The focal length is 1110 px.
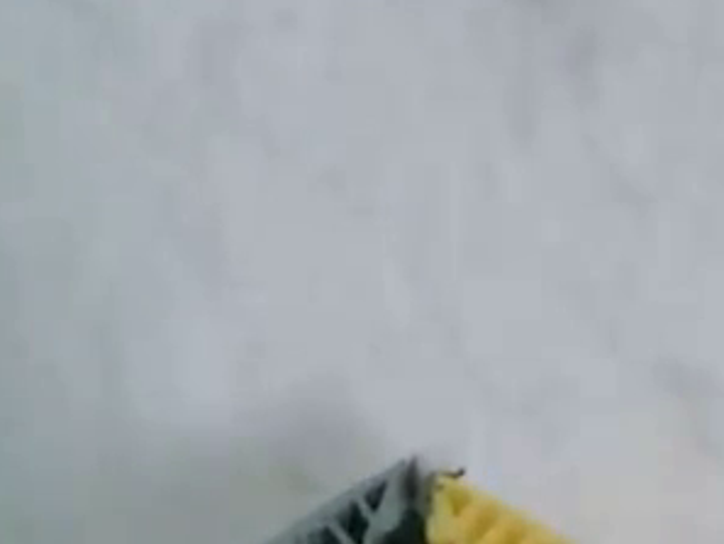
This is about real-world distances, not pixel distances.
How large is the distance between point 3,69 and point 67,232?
23mm

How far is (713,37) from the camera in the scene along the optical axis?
0.132 m

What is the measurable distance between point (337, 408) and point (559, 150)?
4.2 centimetres

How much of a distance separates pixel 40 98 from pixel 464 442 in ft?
0.226

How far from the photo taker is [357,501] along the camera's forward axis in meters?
0.117

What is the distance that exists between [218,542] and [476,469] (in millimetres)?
33

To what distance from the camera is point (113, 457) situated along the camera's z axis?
14.0 cm

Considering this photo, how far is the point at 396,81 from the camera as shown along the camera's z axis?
0.454 ft

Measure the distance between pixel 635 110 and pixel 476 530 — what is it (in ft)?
0.180

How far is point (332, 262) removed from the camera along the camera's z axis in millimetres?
138

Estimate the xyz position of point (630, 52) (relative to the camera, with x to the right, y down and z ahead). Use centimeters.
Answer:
(3.3, -2.7, 13.4)

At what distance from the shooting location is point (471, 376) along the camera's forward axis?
0.436 ft

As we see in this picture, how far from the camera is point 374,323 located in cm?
13.6

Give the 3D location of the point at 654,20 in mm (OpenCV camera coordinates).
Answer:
(36, -31, 133)

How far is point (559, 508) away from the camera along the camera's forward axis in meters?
0.130

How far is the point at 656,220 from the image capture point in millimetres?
131

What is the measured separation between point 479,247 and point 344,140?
0.070 feet

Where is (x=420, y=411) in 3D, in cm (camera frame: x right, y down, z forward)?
(0.7, 1.7, 13.4)
